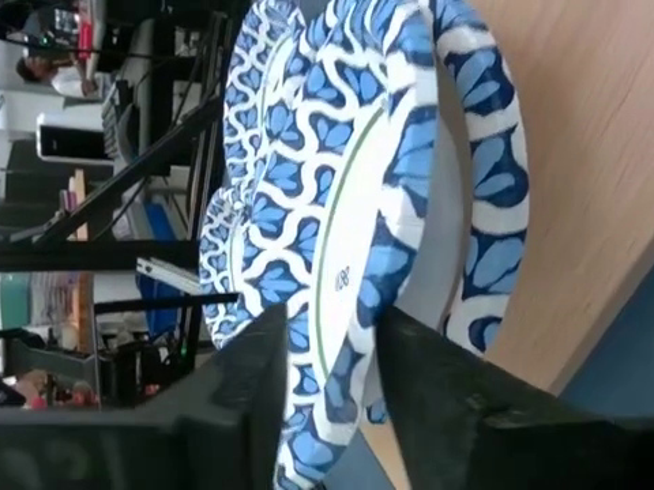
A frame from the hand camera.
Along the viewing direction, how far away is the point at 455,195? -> 13.0 cm
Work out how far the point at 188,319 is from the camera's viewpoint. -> 72.1 cm
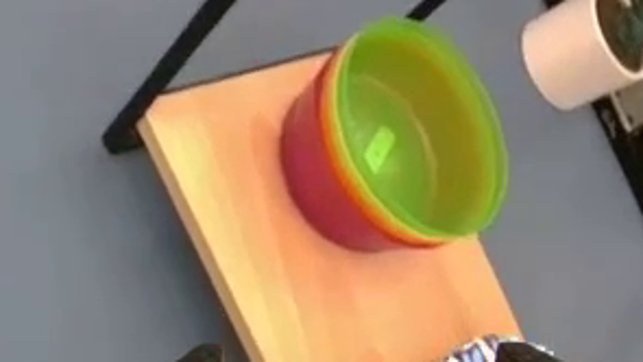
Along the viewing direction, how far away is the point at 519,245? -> 58.6 cm
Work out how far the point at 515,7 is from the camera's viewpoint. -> 71.2 cm
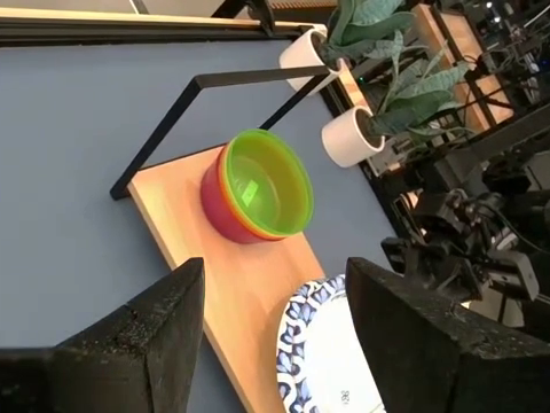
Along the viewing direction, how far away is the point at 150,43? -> 49.4 cm
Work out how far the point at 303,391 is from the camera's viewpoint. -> 35.3 cm
